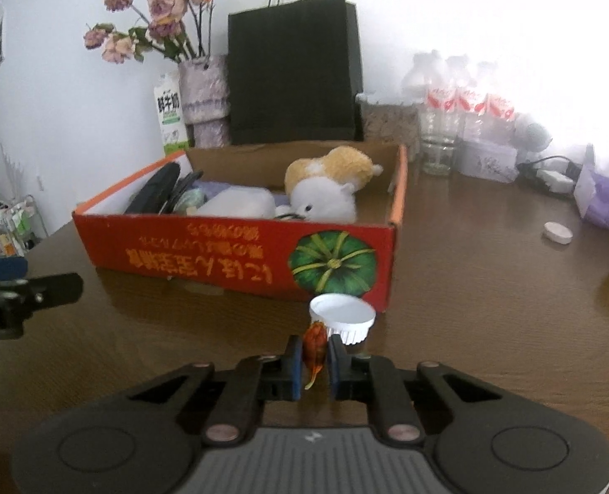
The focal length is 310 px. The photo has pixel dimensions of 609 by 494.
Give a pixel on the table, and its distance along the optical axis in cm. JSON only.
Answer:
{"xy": [480, 323], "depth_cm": 19.6}

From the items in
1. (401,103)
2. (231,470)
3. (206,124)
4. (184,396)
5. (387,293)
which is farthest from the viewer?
(206,124)

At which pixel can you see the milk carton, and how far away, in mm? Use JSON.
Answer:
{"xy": [172, 113], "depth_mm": 650}

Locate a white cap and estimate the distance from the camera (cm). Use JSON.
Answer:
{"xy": [344, 316], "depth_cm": 17.6}

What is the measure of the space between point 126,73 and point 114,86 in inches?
2.98

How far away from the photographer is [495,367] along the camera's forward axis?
16.1cm

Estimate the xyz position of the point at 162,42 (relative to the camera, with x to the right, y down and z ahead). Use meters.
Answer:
(-0.335, -0.491, 0.554)

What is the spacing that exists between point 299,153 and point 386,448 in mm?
392

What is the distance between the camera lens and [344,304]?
198 mm

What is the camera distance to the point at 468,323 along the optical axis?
0.648 feet

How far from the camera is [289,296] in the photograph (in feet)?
0.76

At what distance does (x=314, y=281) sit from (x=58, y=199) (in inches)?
62.79

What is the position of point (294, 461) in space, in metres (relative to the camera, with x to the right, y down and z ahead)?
(-0.002, 0.038, 0.045)

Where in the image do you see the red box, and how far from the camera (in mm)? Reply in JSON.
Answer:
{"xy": [239, 252], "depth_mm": 220}

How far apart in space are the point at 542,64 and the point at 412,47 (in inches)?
11.20

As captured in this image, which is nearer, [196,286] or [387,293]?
[387,293]

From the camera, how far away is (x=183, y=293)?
9.98 inches

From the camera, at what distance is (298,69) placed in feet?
1.65

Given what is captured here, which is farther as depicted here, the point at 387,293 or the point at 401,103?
the point at 401,103

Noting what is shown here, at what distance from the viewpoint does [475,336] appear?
0.19 m

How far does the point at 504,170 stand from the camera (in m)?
0.44
